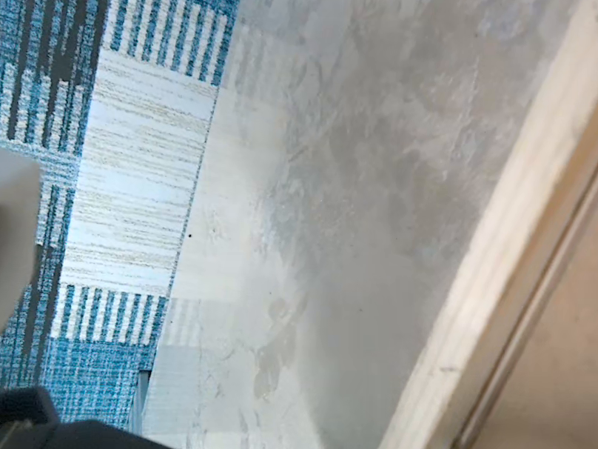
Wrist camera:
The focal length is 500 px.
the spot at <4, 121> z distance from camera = 0.583 metres.
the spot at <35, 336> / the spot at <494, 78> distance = 0.663 metres.
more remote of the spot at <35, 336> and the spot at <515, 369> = The spot at <35, 336>.
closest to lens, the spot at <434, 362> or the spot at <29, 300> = The spot at <434, 362>.
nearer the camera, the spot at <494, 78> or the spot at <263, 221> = The spot at <494, 78>.
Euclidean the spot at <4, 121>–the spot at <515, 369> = 0.591 metres.
